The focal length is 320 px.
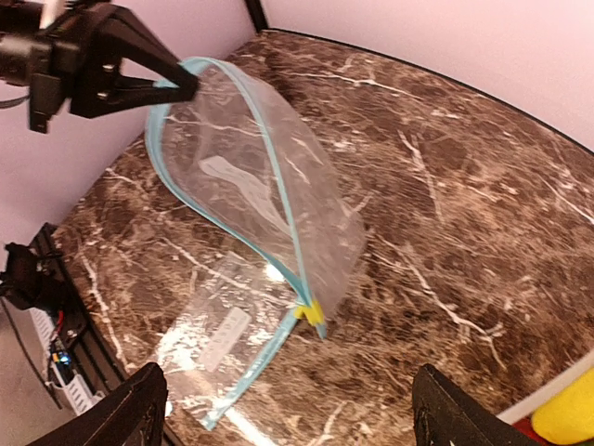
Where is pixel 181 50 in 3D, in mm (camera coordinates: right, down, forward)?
(-242, -391, 621)

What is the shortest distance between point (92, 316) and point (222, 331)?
240 mm

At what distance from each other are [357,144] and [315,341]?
0.29m

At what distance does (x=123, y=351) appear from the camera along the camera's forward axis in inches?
15.40

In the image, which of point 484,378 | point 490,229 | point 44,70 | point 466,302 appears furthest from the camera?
point 490,229

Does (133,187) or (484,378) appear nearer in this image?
(484,378)

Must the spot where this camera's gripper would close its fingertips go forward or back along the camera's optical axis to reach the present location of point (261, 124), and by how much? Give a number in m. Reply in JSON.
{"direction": "forward", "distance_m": 0.081}

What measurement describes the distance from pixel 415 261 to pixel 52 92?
0.38 m

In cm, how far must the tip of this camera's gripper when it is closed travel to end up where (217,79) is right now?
18.2

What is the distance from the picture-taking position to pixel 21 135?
447 mm

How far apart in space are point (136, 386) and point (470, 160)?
1.554 ft

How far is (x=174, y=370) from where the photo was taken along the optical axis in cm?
36.2

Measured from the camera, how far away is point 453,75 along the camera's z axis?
0.50m

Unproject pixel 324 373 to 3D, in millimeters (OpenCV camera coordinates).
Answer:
(40, 167, 328)

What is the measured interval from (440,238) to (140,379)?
0.37m

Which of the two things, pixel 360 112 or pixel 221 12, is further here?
pixel 221 12

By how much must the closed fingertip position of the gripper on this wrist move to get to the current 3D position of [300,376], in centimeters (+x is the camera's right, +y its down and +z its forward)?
(1.3, 12.1, 23.9)

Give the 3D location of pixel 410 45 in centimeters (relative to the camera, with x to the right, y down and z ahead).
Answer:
(23.5, -34.2, 51.7)

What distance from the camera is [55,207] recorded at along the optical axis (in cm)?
57.6

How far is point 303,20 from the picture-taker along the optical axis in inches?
25.36

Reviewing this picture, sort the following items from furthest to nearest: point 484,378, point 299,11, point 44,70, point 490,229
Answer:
point 299,11 → point 490,229 → point 484,378 → point 44,70

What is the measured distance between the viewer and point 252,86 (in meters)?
0.18

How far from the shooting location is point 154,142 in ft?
0.68

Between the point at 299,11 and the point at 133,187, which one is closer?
the point at 133,187

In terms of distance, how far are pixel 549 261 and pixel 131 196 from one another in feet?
2.18

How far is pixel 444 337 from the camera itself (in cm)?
31.4

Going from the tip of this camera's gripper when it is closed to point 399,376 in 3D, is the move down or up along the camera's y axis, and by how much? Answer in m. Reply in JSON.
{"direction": "down", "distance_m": 0.115}
